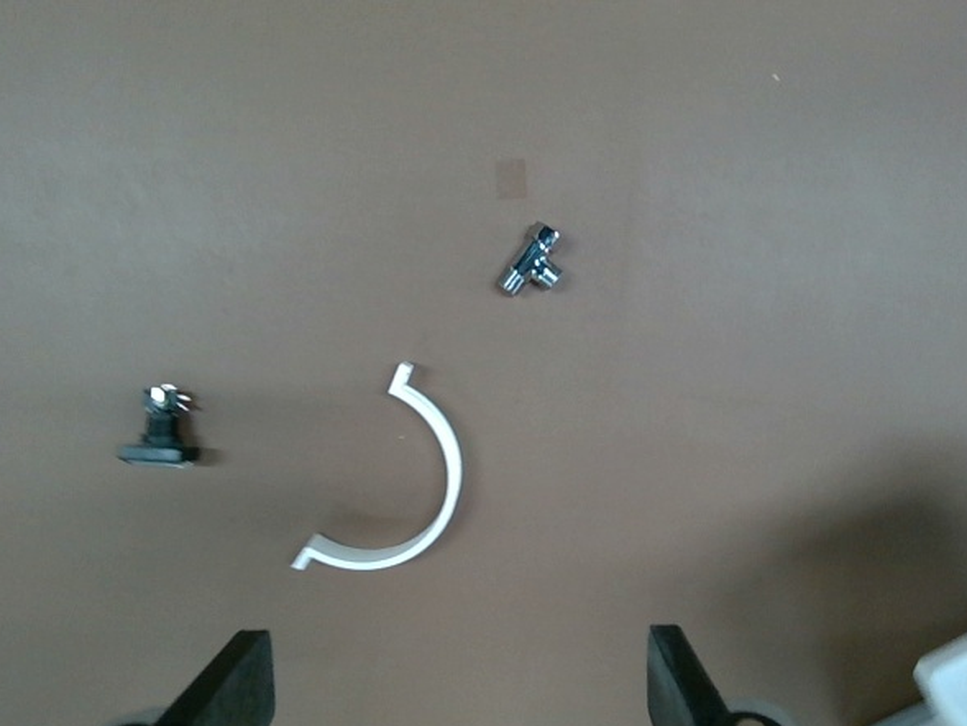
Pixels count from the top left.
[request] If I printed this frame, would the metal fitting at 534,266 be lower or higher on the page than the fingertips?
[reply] Higher.
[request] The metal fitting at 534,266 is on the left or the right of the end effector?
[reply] Right.
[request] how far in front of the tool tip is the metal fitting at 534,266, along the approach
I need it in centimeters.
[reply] 34.1 cm.
